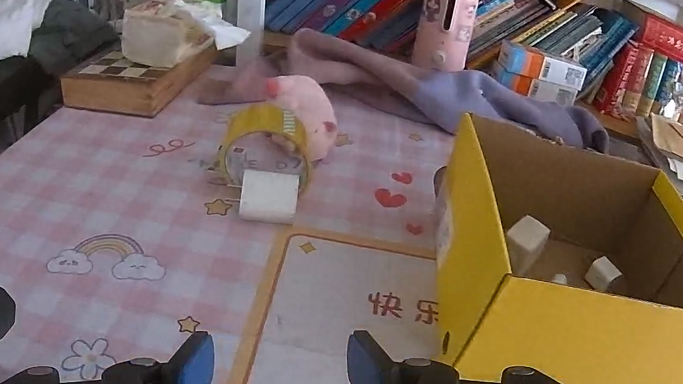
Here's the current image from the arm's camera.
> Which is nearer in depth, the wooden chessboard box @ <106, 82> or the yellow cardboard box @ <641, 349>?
the yellow cardboard box
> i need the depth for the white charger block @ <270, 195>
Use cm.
41.8 cm
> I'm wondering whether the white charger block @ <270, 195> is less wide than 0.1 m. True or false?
true
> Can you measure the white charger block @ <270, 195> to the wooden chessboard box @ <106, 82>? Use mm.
305 mm
